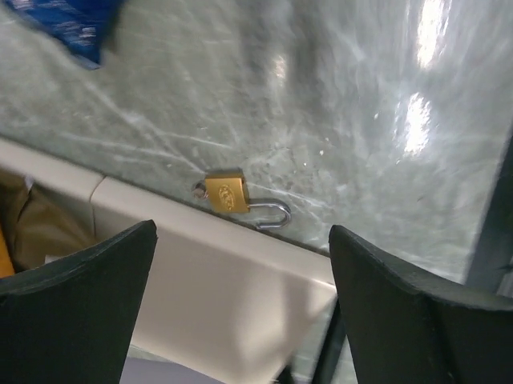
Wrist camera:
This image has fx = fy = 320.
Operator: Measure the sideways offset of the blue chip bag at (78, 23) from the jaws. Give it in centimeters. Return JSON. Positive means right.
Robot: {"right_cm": -10.1}
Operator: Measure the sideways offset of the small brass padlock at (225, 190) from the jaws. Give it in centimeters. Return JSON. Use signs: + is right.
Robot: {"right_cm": -1.9}
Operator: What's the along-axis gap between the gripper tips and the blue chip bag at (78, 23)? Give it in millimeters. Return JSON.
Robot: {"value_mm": 113}
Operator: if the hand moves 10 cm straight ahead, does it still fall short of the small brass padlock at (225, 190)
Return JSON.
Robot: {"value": false}
